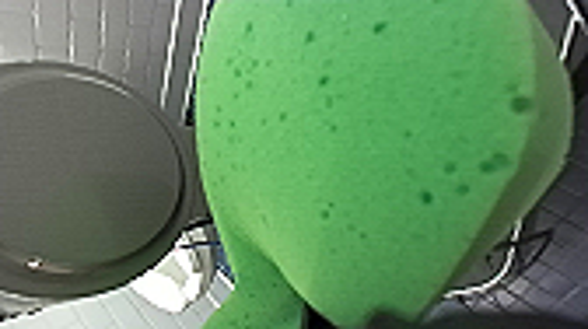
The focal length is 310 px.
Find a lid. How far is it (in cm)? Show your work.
Location: (96, 190)
Opposite edges: (96, 75), (96, 288)
Apparent span = 288 − 75 = 213 px
Actual span ≈ 11.8 cm
Depth = focal length × actual span ÷ apparent span = 310 × 11.8 ÷ 213 = 17.2 cm
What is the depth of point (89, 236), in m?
0.15
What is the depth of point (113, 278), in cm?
16.2
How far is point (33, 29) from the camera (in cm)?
77.9
